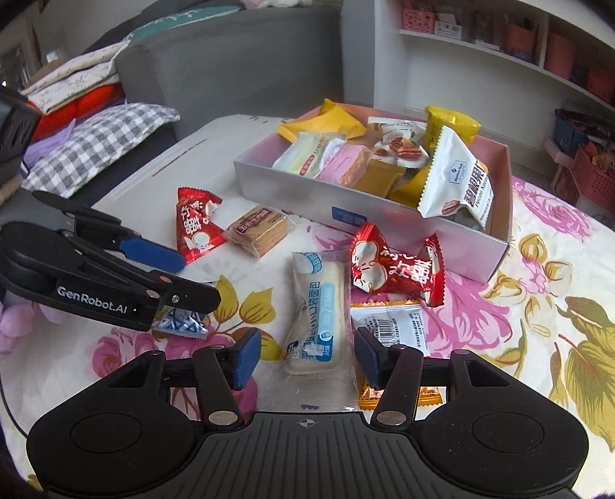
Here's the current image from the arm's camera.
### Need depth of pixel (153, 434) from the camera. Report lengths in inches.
Around 1.8 in.

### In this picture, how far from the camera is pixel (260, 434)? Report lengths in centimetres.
I'd estimate 5.2 cm.

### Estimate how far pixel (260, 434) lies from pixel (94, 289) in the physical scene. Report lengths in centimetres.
Straight line: 8.7 cm.

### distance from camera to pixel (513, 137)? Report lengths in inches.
The camera is 33.3 in from pixel (513, 137).

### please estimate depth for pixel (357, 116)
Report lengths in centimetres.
The camera is 34.9 cm from pixel (357, 116).

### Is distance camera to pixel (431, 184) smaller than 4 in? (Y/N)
N

